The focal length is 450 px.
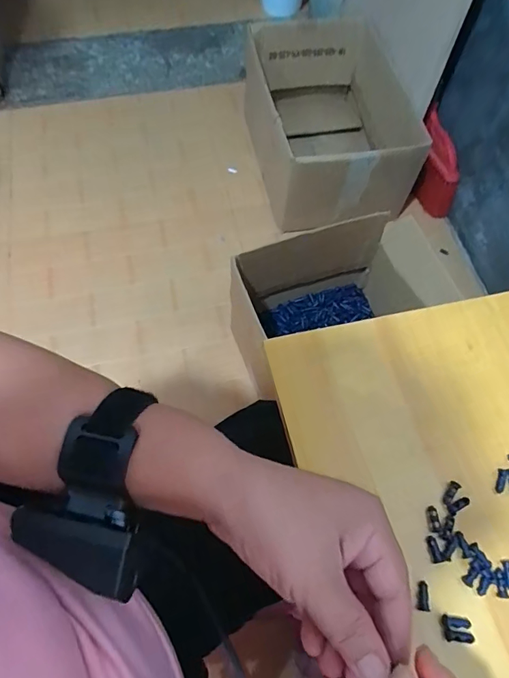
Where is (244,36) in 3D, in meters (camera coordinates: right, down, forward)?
(-0.026, -0.787, 1.180)

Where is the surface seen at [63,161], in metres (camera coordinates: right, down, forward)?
(-0.456, -0.423, 1.086)

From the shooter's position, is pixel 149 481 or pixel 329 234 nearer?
pixel 149 481

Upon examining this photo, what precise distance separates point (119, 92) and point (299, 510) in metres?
1.308

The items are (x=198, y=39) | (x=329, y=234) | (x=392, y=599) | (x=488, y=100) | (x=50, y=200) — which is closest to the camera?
(x=392, y=599)

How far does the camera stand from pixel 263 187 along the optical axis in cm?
101.9

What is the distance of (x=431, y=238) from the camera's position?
3.324ft

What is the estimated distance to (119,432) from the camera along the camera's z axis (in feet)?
0.773

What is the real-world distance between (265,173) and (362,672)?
3.193 feet

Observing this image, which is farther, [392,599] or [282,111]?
[282,111]

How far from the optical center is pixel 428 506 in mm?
310

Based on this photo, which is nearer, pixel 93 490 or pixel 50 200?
pixel 93 490

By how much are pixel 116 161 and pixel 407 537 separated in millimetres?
1028

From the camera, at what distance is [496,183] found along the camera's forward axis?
33.57 inches

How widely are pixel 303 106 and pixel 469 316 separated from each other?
91.5 cm

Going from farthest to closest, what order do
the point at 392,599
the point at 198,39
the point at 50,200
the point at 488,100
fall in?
the point at 198,39
the point at 50,200
the point at 488,100
the point at 392,599

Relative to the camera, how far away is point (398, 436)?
33.0 cm

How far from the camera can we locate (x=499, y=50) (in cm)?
78.1

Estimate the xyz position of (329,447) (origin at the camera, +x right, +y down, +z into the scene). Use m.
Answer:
(0.055, 0.079, 0.333)

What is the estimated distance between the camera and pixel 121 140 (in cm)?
109.5

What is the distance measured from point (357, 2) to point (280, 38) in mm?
222

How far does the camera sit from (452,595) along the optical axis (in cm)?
28.7

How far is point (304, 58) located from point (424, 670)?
111.9 cm
